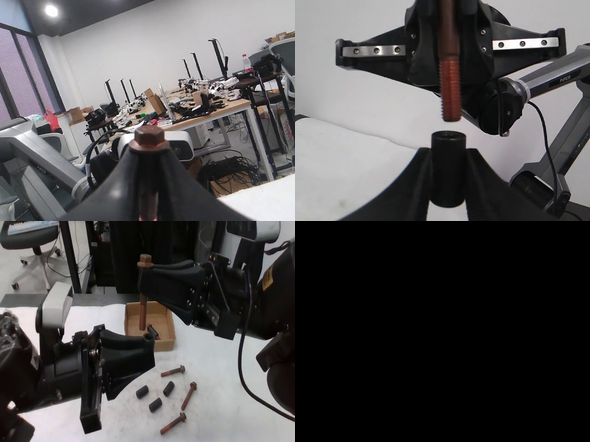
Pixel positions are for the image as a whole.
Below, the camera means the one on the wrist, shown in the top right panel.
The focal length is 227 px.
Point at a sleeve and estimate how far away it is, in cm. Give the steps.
Location: (448, 167)
Edges: (448, 131), (448, 207)
Size in the image = 207 − 131 = 76 px
True size ≈ 3.5 cm
Depth = focal length × true size / size in the image = 227 × 3.5 / 76 = 10.5 cm
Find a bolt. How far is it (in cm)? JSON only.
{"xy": [448, 69], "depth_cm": 9.8}
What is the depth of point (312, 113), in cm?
76.9
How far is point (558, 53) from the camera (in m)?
0.170
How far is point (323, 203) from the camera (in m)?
0.444
